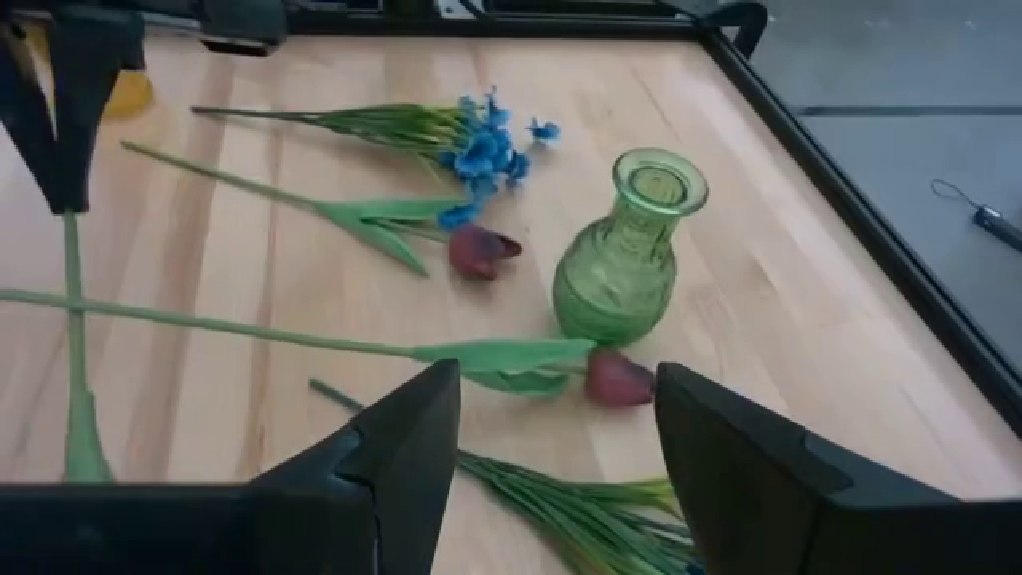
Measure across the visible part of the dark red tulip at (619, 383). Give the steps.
Actual span ≈ 3.2 cm
Edges: (617, 406), (622, 353)
Span in the image = √((622 - 617)² + (406 - 353)²) = 53 px
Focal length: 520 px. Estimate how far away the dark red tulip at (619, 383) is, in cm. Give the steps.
Distance from the camera = focal length × actual span / span in the image = 520 × 3.2 / 53 = 31.4 cm
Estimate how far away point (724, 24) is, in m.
0.644
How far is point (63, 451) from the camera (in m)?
0.273
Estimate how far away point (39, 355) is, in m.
0.303
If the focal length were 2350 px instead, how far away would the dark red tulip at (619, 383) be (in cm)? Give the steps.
Distance from the camera = focal length × actual span / span in the image = 2350 × 3.2 / 53 = 141.9 cm
